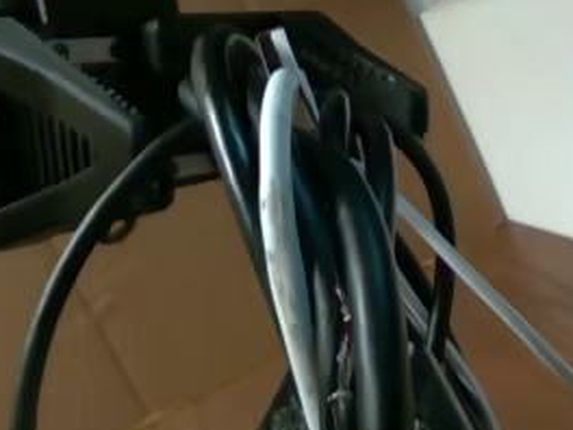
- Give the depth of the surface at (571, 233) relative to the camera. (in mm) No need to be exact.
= 928
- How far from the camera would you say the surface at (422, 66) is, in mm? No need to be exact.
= 1050
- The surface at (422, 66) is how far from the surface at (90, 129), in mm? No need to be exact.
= 945
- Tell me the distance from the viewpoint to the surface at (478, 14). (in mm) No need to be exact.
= 884
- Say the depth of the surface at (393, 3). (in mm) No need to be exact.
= 1029
